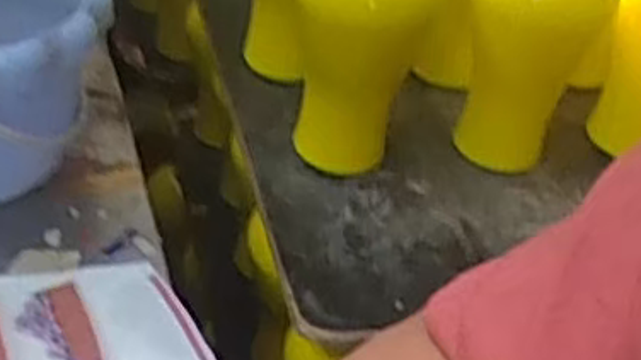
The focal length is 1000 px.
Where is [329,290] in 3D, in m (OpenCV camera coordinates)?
(0.006, 0.072, 0.648)

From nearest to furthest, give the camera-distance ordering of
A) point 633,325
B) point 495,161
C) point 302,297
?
point 633,325 → point 302,297 → point 495,161

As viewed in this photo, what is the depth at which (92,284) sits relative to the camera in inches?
20.39

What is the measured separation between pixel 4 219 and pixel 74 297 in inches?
2.77

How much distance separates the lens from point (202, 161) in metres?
1.221

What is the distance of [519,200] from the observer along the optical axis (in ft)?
2.513

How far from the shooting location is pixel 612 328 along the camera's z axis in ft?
0.874

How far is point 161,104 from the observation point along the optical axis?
3.874 ft

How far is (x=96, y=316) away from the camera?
50.1cm

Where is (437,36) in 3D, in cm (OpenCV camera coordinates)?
(8.9, -11.0, 76.6)

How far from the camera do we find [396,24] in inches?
28.31

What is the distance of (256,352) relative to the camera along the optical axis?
867 millimetres

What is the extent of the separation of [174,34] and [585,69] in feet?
1.968

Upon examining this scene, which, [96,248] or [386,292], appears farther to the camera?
[386,292]

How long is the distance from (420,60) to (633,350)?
56.5cm

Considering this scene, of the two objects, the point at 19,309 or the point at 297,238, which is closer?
the point at 19,309

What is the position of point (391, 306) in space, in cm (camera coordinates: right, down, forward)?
(4.6, 8.2, 65.3)

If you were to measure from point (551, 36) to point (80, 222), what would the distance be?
34.6cm

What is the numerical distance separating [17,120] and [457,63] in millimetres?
437

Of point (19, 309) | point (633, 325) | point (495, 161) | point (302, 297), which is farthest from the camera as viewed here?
point (495, 161)

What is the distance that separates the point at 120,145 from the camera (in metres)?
0.604

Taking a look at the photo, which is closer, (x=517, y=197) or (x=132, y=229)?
(x=132, y=229)

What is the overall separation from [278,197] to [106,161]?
0.151 m
